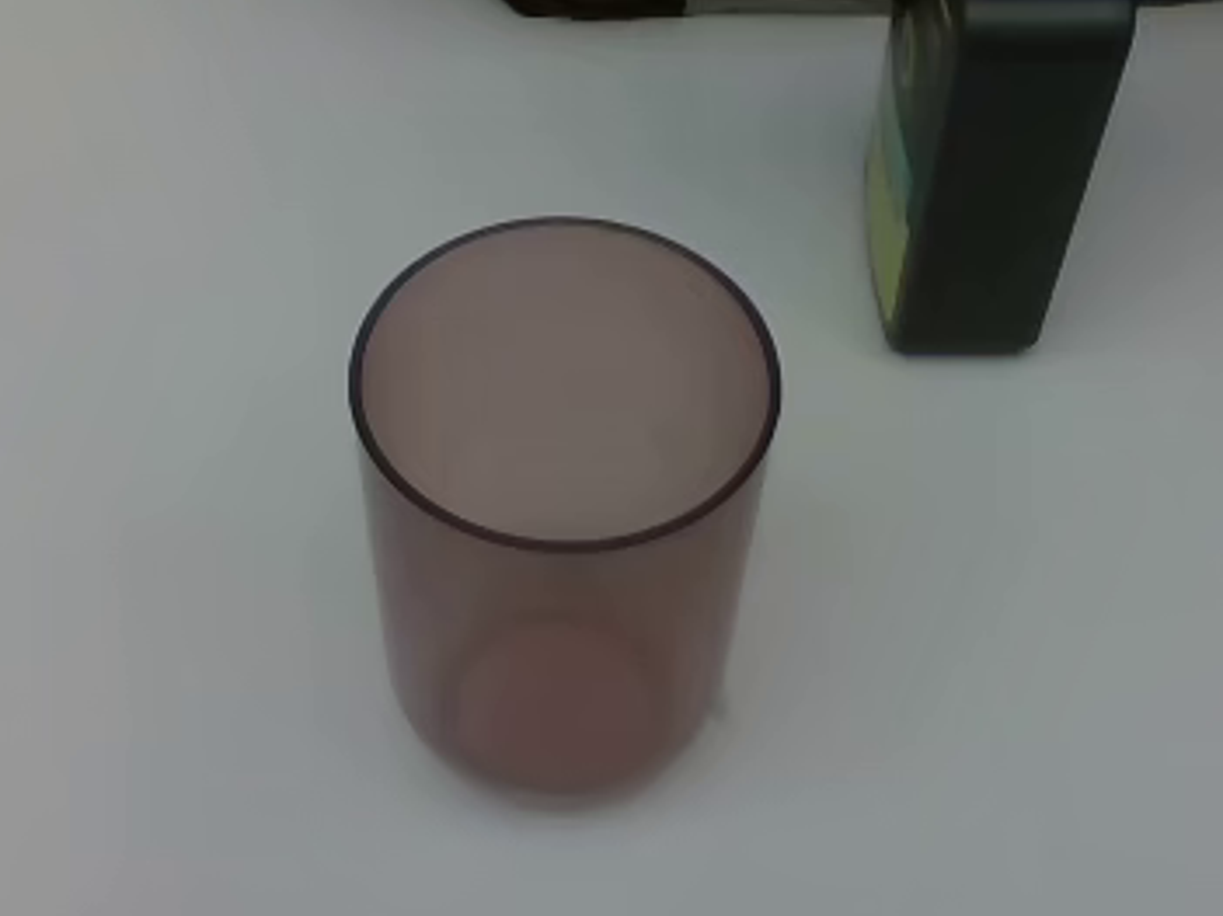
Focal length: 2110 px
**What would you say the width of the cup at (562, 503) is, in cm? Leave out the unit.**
6.6

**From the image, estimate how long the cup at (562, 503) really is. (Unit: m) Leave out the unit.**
0.108

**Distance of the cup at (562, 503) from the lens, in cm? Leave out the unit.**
41.1

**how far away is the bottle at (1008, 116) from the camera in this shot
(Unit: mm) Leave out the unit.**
406

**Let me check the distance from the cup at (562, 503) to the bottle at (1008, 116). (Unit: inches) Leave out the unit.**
4.5

